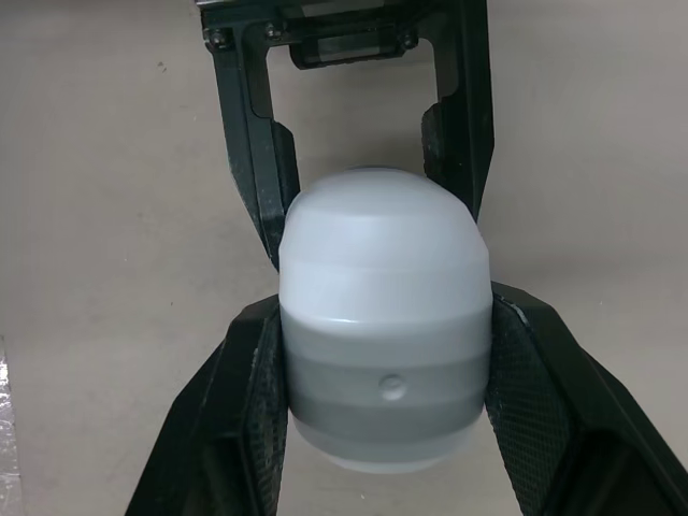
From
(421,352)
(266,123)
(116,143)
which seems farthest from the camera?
(116,143)

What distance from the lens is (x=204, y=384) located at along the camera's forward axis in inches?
2.54

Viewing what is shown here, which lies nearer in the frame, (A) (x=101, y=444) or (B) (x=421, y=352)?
(B) (x=421, y=352)

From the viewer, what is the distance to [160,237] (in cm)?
17.6

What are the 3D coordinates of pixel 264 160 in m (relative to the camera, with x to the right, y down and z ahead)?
(-0.020, -0.024, 0.103)

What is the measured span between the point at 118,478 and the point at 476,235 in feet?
0.626

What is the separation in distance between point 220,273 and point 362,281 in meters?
0.118

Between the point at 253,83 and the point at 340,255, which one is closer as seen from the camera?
the point at 340,255

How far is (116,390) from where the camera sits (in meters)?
0.181

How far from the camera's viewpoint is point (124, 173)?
0.576 feet

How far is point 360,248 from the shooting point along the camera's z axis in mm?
74

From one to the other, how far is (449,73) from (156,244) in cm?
13.4

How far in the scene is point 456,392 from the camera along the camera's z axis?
7.6cm

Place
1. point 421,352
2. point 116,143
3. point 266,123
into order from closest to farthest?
point 421,352
point 266,123
point 116,143

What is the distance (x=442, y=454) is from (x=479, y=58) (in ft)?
0.294

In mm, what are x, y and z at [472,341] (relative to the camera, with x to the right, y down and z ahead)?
(23, 15, 77)

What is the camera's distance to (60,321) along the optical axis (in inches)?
7.08

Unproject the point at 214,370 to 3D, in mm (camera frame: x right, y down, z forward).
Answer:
(-21, 17, 66)

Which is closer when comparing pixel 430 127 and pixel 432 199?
pixel 432 199

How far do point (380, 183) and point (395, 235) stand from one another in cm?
1.5

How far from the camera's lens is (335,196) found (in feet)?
0.272

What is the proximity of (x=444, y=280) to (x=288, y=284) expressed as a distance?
0.097ft

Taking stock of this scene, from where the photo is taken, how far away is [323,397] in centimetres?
7.6
